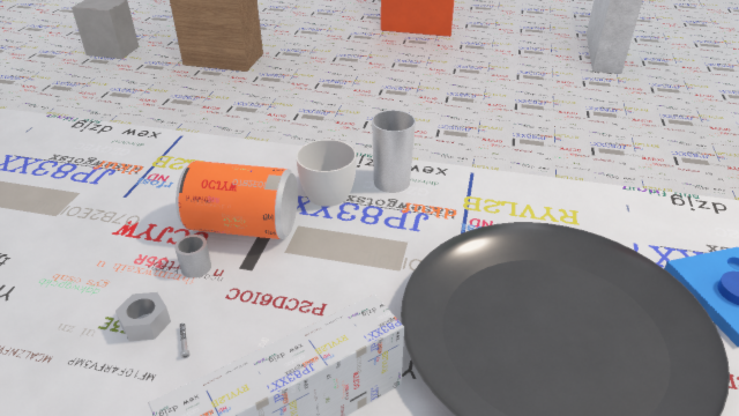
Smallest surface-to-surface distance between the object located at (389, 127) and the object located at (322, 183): 22 millimeters
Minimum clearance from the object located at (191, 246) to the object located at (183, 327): 63 millimeters
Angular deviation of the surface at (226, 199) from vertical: 37°
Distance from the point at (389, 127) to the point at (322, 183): 112 millimeters
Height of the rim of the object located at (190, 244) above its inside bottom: 28 millimeters
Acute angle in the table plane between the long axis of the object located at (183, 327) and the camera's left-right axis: 72°
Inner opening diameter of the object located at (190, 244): 24 millimeters
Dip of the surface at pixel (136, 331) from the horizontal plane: 88°
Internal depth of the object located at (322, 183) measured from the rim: 49 millimeters
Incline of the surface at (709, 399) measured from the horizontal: 30°
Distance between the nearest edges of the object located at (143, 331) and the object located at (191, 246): 42 millimeters
